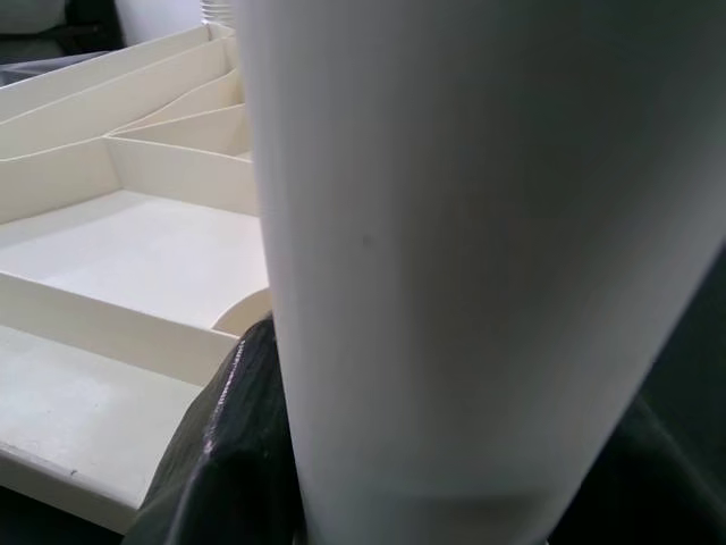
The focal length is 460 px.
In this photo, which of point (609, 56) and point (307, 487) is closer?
point (609, 56)

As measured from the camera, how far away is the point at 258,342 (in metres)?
0.067

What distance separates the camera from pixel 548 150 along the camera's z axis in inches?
1.66

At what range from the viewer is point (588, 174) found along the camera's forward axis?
0.043 meters

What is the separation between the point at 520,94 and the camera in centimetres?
4.0

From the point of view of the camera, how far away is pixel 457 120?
0.136 ft

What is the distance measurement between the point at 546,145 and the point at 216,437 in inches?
1.94

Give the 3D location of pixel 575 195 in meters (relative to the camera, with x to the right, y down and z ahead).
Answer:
(0.021, -0.007, 0.044)

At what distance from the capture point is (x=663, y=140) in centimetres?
4.3

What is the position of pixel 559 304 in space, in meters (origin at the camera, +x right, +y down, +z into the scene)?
(0.022, 0.004, 0.050)

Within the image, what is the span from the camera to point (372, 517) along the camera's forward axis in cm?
5.6

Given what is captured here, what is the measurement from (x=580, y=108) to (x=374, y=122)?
18 mm

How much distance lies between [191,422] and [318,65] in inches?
1.84

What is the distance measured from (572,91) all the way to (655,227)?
1.9 centimetres

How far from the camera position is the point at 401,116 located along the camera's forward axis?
4.2cm

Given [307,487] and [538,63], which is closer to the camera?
[538,63]

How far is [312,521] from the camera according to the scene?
61mm

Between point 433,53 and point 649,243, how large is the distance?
3.1cm

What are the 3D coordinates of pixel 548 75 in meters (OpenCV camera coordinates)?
(0.016, -0.017, 0.039)
